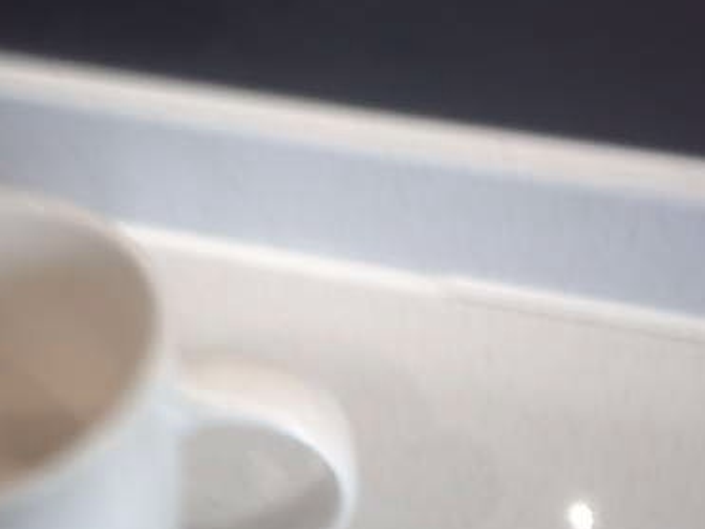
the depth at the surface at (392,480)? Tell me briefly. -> Approximately 0.254m.
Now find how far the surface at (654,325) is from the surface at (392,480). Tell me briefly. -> Estimated: 0.116m.
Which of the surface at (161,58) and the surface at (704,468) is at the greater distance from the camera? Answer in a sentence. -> The more distant is the surface at (161,58).
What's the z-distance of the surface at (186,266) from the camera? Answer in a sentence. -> That's 0.321m.
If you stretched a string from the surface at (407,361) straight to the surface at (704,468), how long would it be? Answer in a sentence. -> It's about 0.094m.
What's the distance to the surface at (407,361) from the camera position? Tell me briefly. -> Depth: 0.290m.
